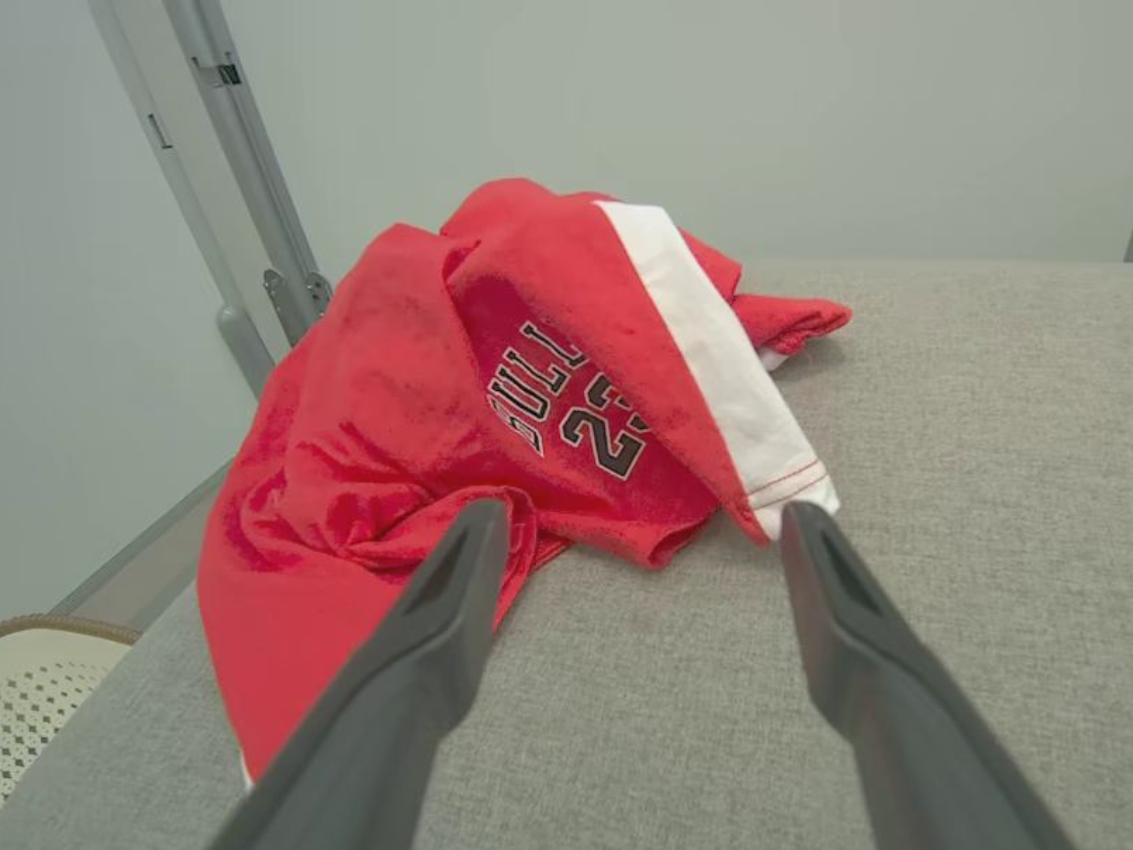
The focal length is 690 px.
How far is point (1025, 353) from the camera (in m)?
0.308
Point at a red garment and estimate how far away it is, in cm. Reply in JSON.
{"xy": [524, 368], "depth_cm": 24.5}
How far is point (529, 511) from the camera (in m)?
0.244
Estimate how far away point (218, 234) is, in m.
0.768
